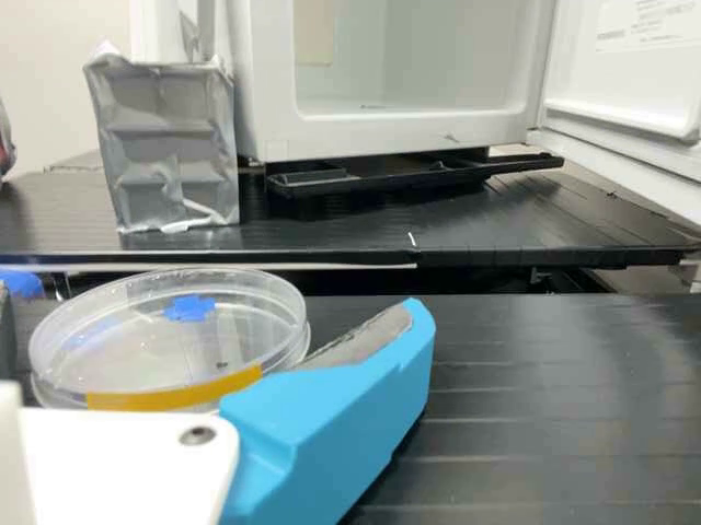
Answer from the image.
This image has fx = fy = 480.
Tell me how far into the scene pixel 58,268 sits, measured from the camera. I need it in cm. About 30.9 cm from the camera.
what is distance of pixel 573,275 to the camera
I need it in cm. Maybe 33.9 cm.
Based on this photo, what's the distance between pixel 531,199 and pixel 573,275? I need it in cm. I'd say 10.8 cm.
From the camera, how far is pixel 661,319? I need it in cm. Roughly 23.7 cm.
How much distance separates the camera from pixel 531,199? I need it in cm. Depth: 42.5 cm.
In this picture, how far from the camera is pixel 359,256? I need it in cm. Around 31.8 cm.
